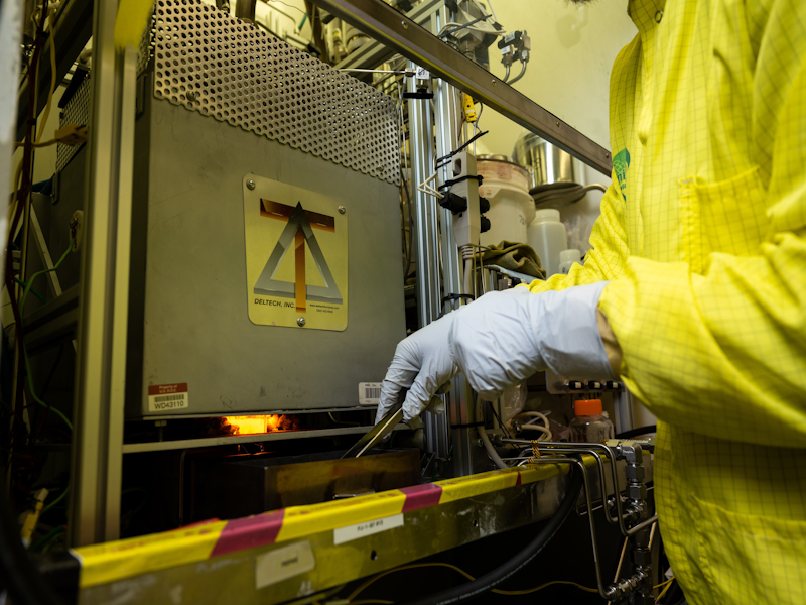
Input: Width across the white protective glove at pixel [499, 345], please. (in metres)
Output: Approx. 0.113 m
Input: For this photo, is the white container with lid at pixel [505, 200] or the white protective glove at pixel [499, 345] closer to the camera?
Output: The white protective glove
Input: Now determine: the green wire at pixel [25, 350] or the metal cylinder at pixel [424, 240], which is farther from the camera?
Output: The metal cylinder
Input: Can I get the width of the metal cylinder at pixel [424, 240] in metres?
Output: Approx. 0.038 m
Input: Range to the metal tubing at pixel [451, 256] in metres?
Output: Approx. 1.152 m
